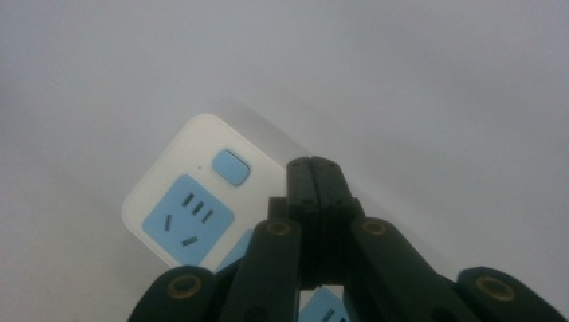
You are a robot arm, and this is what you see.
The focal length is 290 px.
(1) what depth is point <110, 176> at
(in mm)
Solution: Around 175 mm.
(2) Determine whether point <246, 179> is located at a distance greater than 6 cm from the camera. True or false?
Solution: True.
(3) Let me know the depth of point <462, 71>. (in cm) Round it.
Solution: Looks like 17 cm.
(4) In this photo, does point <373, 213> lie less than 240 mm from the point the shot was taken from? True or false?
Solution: True.
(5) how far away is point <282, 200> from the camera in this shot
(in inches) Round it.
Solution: It's about 4 in away.
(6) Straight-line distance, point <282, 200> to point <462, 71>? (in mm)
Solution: About 147 mm, straight-line.
